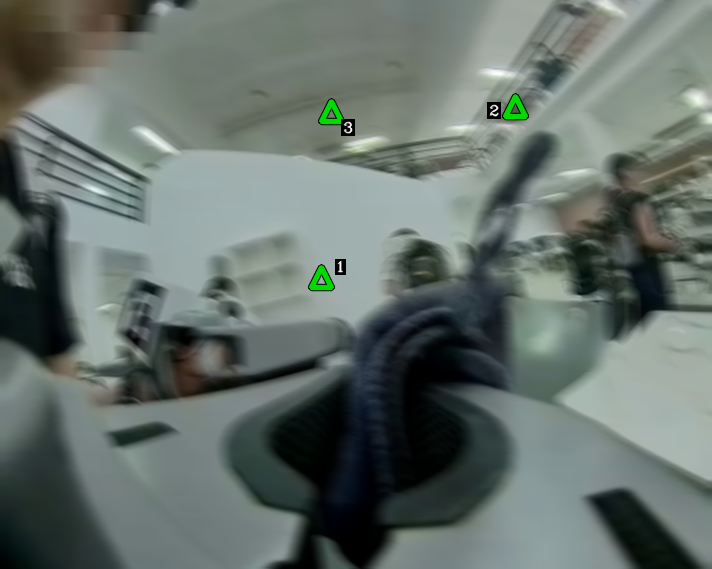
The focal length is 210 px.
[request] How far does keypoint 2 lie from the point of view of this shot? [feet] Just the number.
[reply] 7.5
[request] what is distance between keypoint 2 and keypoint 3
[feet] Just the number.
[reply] 13.8
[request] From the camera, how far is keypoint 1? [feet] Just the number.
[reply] 7.0
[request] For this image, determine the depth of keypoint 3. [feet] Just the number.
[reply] 14.7
